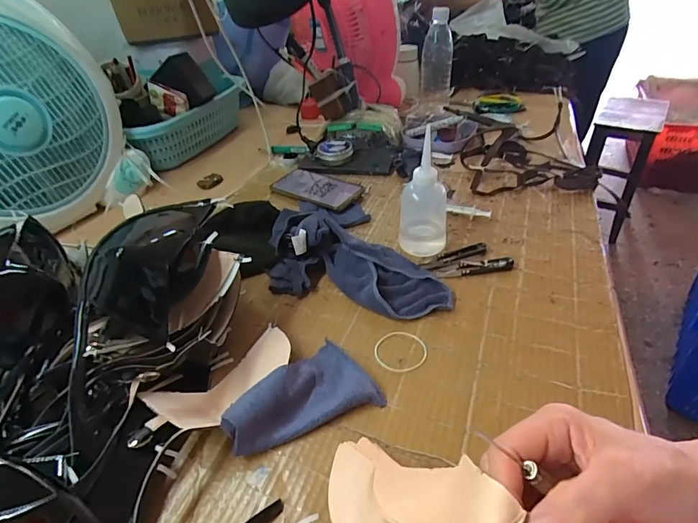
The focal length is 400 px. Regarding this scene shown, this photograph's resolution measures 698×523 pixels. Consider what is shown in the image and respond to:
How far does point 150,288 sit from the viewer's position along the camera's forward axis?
375 mm

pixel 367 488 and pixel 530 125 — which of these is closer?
pixel 367 488

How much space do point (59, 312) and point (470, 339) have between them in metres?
0.44

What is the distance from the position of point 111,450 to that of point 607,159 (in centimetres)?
272.9

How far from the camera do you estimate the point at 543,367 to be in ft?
1.35

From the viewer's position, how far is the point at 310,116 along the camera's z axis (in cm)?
101.3

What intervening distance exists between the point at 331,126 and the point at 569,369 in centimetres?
61.6

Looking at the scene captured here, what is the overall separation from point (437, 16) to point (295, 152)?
39.9 cm

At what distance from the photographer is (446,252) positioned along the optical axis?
1.847 ft

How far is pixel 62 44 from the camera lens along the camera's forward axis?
63.1 cm

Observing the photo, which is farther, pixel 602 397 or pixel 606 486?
pixel 602 397

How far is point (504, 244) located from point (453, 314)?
154 millimetres

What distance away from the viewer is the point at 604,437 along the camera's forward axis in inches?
8.49

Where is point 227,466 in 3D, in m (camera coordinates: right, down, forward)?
(-0.110, 0.186, 0.368)

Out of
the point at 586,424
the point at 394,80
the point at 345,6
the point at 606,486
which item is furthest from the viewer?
the point at 394,80

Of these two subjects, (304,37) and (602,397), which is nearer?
(602,397)

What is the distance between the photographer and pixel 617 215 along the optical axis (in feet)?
5.74

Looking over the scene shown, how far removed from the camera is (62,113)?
63.1 cm

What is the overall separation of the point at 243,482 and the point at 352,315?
8.33 inches

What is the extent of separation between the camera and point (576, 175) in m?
0.66

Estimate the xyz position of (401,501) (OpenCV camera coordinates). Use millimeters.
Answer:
(37, 169, 285)

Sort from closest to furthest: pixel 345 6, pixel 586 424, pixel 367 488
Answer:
1. pixel 586 424
2. pixel 367 488
3. pixel 345 6

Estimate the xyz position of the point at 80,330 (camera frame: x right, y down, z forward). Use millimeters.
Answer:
(-235, 60, 356)
